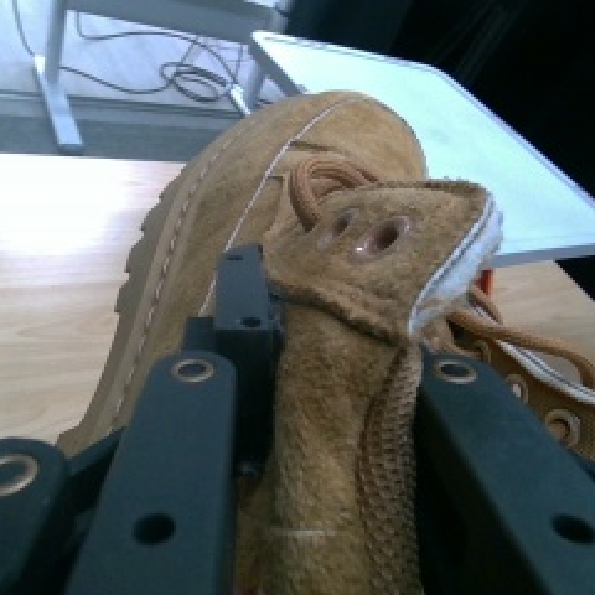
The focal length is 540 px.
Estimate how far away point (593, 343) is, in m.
0.635
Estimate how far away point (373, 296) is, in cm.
8.4
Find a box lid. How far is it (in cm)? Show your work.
Location: (440, 137)
Edge pixels: (319, 42), (576, 256)
Apparent span = √((576 − 319)² + (256 − 42)²) = 334 px
True span ≈ 27.1 cm
Depth = focal length × true span / apparent span = 540 × 27.1 / 334 = 43.8 cm
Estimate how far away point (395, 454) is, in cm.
7.4
